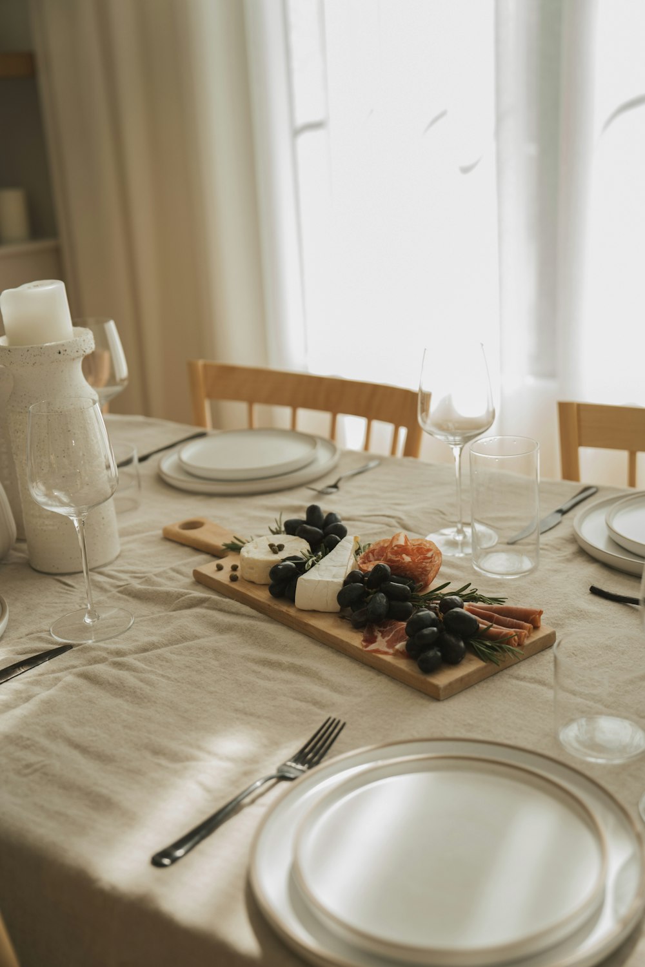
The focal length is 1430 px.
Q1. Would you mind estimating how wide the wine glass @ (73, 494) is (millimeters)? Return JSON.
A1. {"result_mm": 81}

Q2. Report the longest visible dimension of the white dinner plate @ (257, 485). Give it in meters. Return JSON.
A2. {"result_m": 0.225}

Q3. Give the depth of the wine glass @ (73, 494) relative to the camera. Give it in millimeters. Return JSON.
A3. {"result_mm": 1420}

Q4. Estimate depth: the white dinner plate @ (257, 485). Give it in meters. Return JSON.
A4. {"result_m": 1.844}

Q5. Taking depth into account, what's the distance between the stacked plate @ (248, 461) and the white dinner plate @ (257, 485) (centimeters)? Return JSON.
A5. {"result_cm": 9.3}

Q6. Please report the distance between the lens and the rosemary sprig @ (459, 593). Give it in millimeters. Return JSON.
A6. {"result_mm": 1435}

